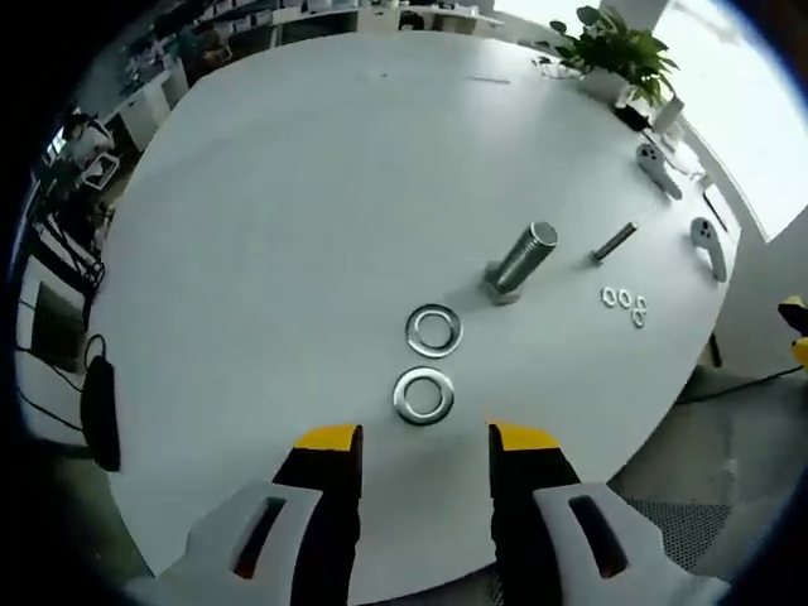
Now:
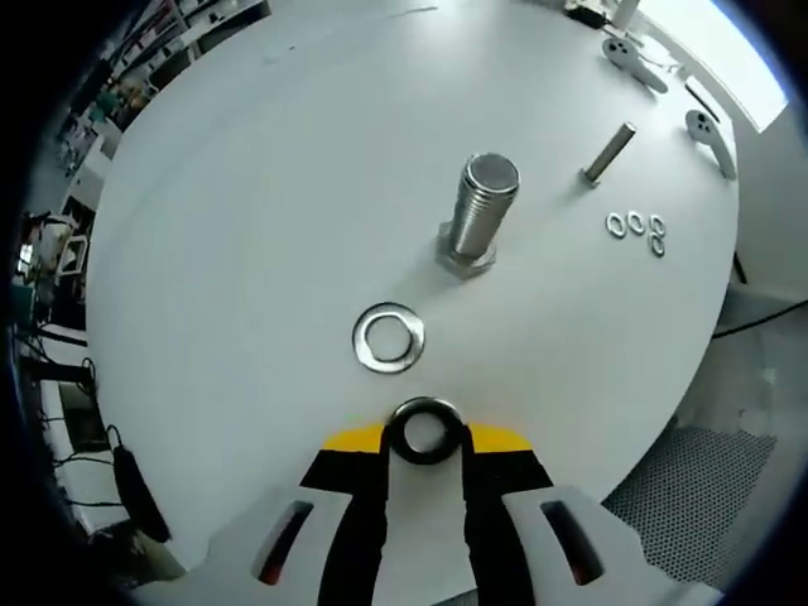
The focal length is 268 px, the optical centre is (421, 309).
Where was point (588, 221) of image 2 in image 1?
[589, 289]
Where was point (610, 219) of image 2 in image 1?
[605, 291]
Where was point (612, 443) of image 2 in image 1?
[584, 460]
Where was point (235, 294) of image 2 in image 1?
[307, 261]
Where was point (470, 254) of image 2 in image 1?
[507, 286]
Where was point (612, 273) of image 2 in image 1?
[600, 329]
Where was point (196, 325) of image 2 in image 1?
[254, 274]
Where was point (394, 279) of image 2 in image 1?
[447, 291]
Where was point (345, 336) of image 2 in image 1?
[400, 321]
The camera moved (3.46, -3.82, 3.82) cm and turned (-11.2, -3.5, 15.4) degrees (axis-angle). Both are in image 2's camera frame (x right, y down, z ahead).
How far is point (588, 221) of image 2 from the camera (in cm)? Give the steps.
In image 1: (589, 289)
Lens distortion: too large to triangulate
Estimated depth ≈ 14.6 cm
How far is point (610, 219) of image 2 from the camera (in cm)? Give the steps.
In image 1: (605, 291)
Lens distortion: too large to triangulate
Estimated depth ≈ 14.6 cm
